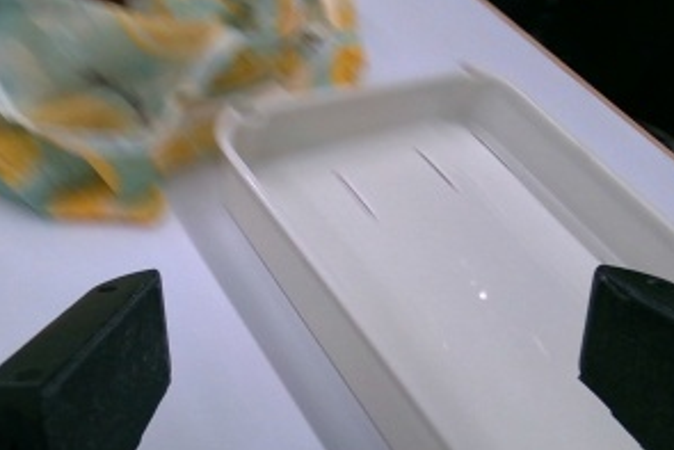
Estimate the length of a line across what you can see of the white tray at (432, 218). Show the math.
Physical span ≈ 23.5 cm
Edge pixels: (256, 107), (635, 444)
Apparent span = √((635 - 256)² + (444 - 107)²) = 507 px
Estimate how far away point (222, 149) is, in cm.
20.8
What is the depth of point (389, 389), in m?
0.175
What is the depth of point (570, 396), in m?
0.226
